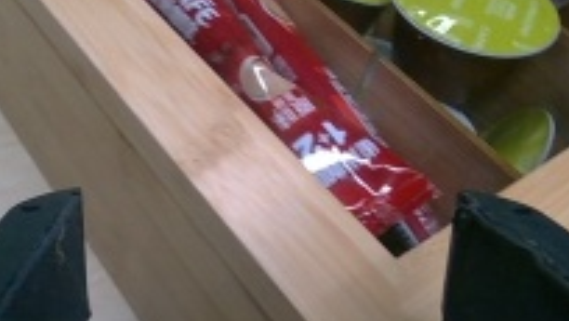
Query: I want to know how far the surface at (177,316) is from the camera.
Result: 0.158 meters
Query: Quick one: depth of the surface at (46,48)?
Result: 0.161 meters
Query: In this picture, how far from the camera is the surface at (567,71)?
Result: 0.213 meters
